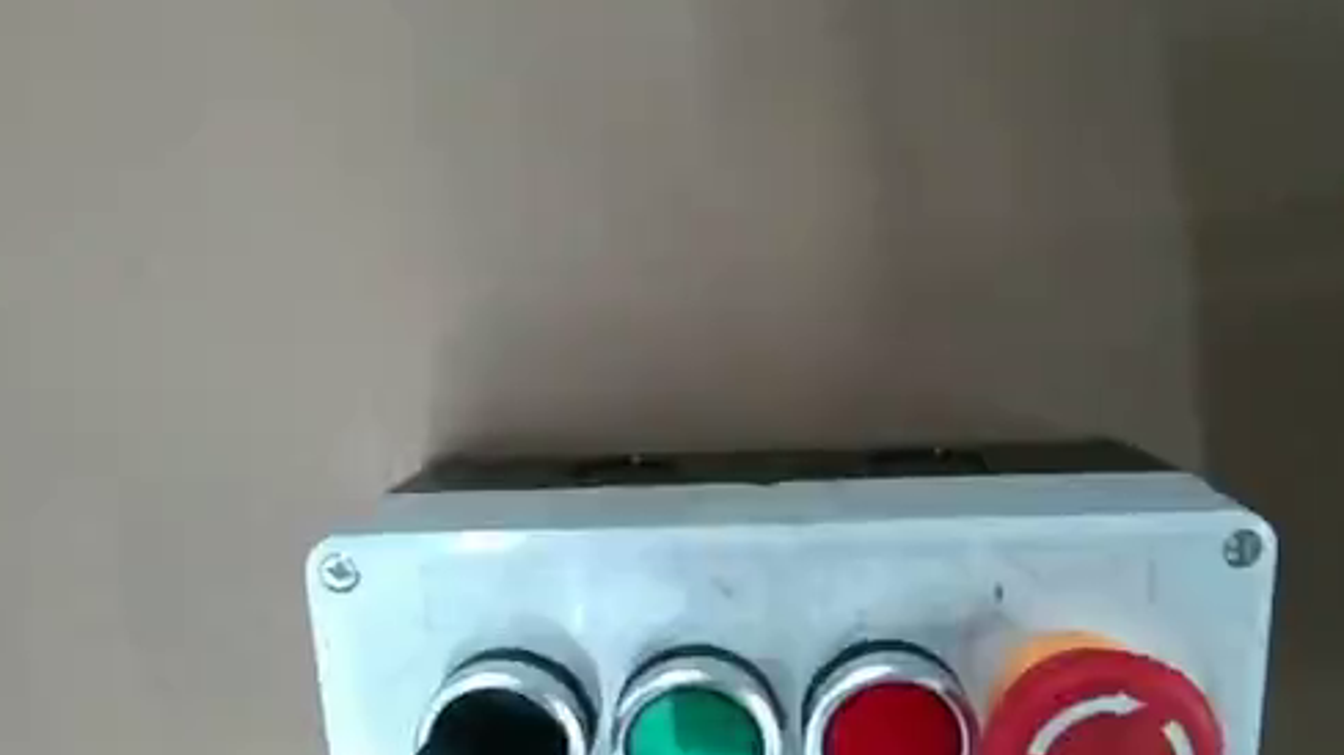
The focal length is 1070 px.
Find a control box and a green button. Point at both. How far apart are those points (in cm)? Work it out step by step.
Control box: pixel (951, 668), depth: about 18.6 cm
Green button: pixel (695, 731), depth: about 18.0 cm
Gap in the image plane: about 4.5 cm
Depth gap = 18.6 - 18.0 = 0.6 cm
Straight-line distance = sqrt(gap in the image plane^2 + depth gap^2) = sqrt(4.5^2 + 0.6^2) = 4.5 cm
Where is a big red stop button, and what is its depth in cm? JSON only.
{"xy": [1100, 745], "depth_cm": 16.9}
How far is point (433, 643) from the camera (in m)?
0.189
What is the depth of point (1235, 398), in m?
0.243
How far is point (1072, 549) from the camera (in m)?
0.183
